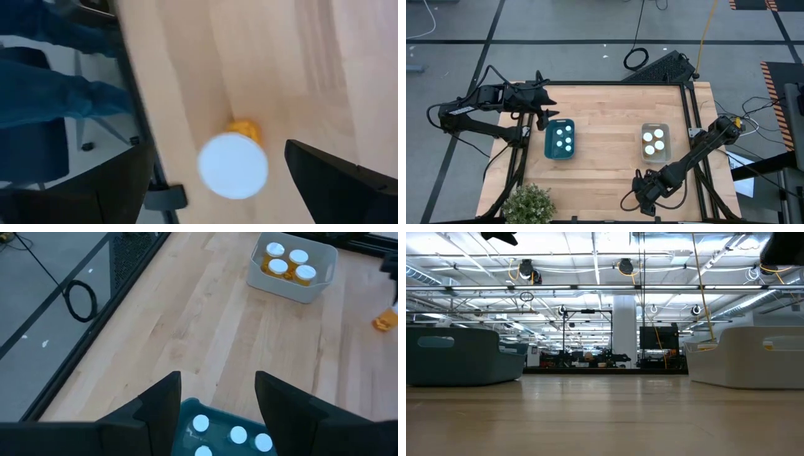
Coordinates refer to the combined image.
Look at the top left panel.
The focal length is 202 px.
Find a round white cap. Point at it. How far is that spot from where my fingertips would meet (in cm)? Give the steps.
Where the fingertips would meet: pixel (219, 147), depth ≈ 10.9 cm
Round white cap: pixel (233, 163), depth ≈ 13.3 cm
Forward = object depth - fingertip depth = 13.3 - 10.9 = 2.4 cm
Right of the fingertips ≈ 1.2 cm
Down from the fingertips ≈ 1.5 cm
Straight-line distance = √(forward² + right² + down²) = √(2.4² + 1.2² + 1.5²) = 3.1 cm
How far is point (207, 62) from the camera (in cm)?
19.1
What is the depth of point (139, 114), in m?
0.226
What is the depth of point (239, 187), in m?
0.134
